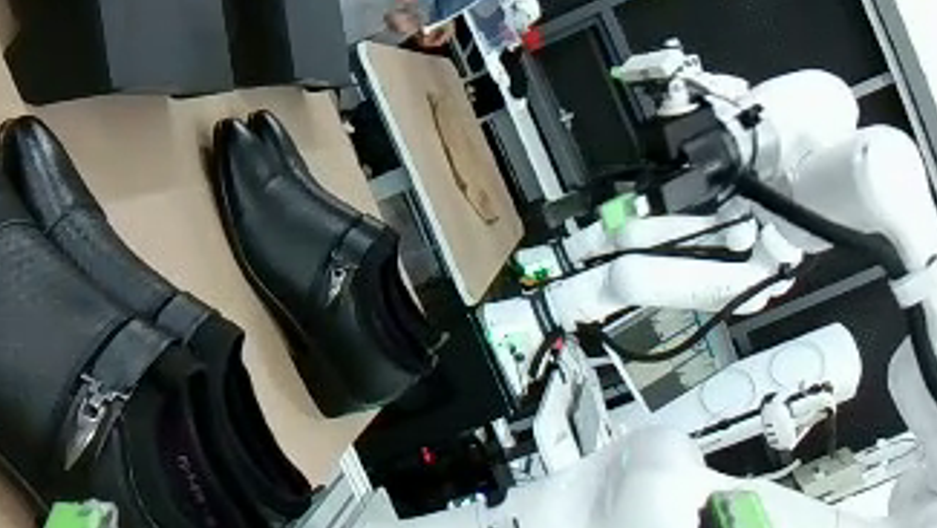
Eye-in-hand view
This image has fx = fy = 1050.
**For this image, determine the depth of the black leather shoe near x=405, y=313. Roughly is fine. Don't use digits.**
thirty-five inches

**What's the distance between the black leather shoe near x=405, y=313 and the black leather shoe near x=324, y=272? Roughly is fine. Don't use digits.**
four inches

